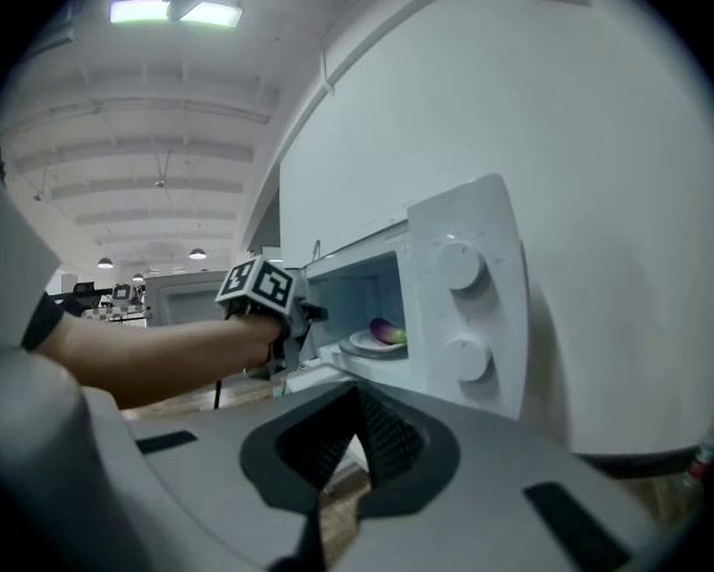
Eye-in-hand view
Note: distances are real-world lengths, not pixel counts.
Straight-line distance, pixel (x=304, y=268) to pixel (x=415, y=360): 32.6 centimeters.
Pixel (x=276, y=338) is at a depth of 22.4 centimeters.
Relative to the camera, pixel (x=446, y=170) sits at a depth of 46.6 centimeters.
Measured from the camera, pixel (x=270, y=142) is 190.9 centimeters away.
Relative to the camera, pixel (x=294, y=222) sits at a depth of 135.7 centimeters.
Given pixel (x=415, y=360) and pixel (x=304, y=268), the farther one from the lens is pixel (x=304, y=268).
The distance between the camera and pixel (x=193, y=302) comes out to 28.0 centimeters.
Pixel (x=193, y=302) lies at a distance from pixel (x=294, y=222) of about 121.8 centimeters.
